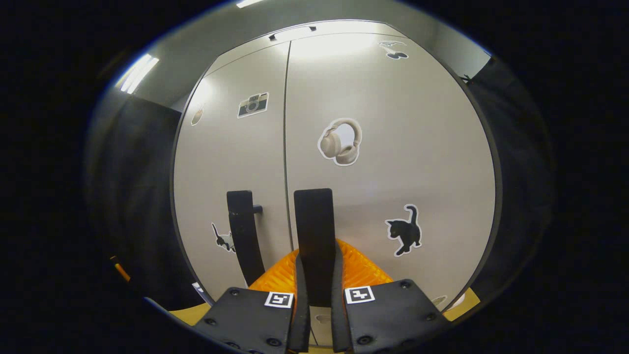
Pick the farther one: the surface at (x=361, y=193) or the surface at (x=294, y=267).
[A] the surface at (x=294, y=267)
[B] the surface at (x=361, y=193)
B
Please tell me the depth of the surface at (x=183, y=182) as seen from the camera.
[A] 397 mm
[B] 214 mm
B
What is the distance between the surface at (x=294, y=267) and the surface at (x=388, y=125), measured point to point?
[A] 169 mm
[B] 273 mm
A
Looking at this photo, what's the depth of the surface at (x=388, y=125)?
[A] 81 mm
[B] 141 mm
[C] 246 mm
B
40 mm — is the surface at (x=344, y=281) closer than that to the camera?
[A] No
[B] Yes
A
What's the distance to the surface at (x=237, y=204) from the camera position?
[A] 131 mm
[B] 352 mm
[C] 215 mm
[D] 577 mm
A
